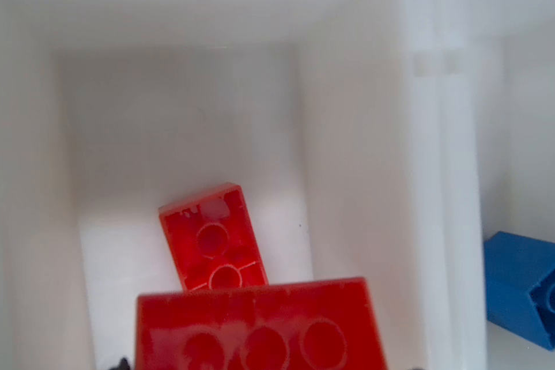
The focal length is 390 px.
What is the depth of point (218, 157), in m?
0.161
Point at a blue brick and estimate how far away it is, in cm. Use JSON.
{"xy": [536, 288], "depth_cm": 17.6}
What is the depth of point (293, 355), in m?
0.091
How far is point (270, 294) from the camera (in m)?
0.097
